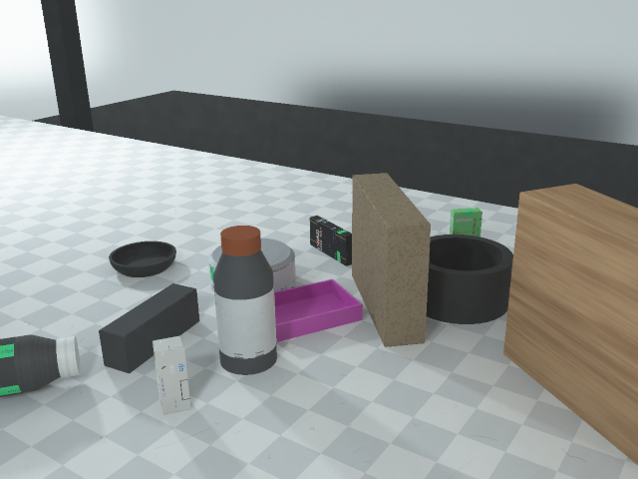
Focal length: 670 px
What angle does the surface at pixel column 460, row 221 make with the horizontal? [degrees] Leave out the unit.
90
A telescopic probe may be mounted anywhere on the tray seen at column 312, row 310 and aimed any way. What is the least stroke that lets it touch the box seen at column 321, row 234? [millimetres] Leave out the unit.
64
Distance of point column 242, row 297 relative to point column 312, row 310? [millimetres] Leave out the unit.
128
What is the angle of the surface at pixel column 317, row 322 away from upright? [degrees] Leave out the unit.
0
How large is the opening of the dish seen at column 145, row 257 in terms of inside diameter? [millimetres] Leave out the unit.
64
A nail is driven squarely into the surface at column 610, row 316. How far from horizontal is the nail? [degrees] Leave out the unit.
0
